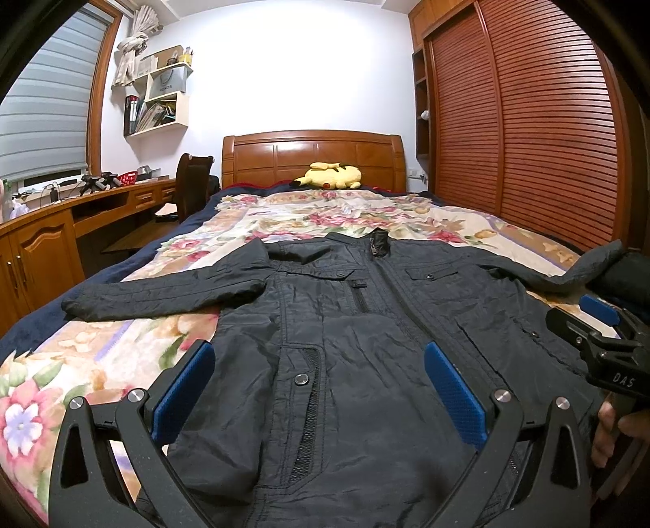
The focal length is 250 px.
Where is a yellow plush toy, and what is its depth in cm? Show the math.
Pixel: (331, 175)
Edge pixels: (304, 174), (361, 178)
Span in the image = sqrt((361 - 304)**2 + (178 - 174)**2) = 57 px
Real span ~ 39.3 cm
Distance from the camera = focal length * real span / span in the image = 250 * 39.3 / 57 = 172.4 cm
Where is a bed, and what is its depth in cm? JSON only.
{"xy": [122, 345], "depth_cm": 26.0}
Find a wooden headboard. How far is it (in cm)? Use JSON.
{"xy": [313, 158], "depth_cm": 174.5}
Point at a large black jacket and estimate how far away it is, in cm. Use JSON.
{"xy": [366, 325], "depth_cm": 30.8}
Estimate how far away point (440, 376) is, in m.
0.09
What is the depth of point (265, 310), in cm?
34.8
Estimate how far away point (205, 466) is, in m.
0.12
